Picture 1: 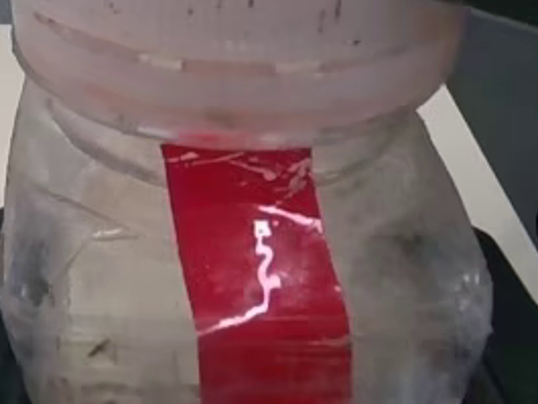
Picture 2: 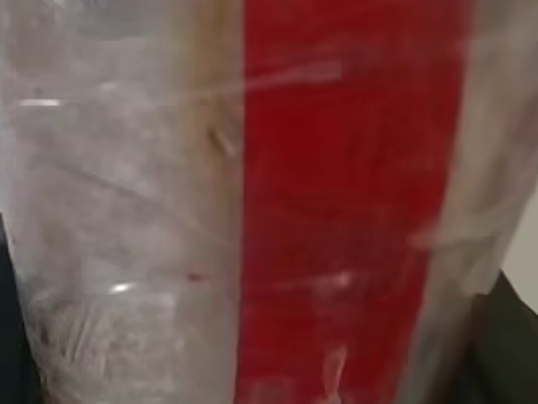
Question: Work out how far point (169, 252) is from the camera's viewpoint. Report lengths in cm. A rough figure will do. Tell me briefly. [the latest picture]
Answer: Close to 6 cm.

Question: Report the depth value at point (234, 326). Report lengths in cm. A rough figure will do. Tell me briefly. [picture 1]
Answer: It's about 6 cm away.

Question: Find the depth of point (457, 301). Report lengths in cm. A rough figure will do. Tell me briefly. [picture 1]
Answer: Roughly 7 cm.

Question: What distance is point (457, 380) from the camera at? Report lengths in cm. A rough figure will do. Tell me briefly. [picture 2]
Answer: Close to 7 cm.

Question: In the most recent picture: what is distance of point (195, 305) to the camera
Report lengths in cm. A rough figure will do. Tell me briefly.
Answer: Its depth is about 6 cm.

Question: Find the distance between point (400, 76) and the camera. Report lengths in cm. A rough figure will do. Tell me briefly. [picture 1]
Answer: 6 cm from the camera.

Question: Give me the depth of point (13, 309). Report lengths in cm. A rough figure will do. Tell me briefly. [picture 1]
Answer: Looks like 6 cm.

